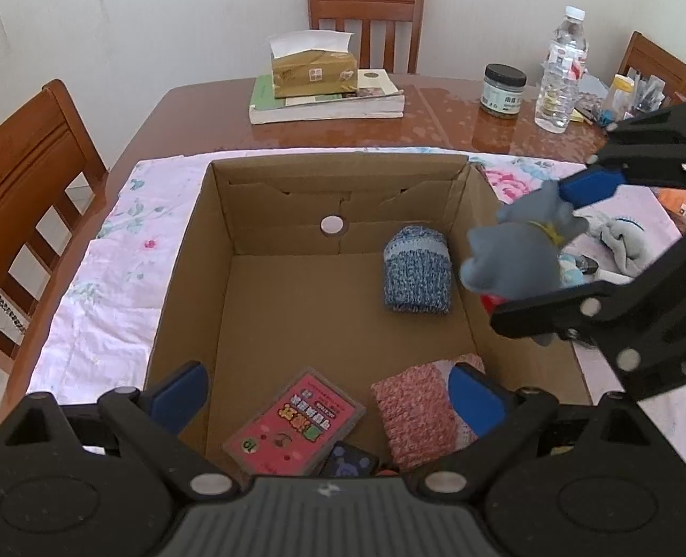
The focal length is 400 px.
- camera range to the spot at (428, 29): 118.5 cm.
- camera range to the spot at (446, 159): 31.0 cm.
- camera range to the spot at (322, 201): 33.4 cm.
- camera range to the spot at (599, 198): 16.5 cm.
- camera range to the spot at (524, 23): 113.8 cm.
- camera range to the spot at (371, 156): 30.5 cm.
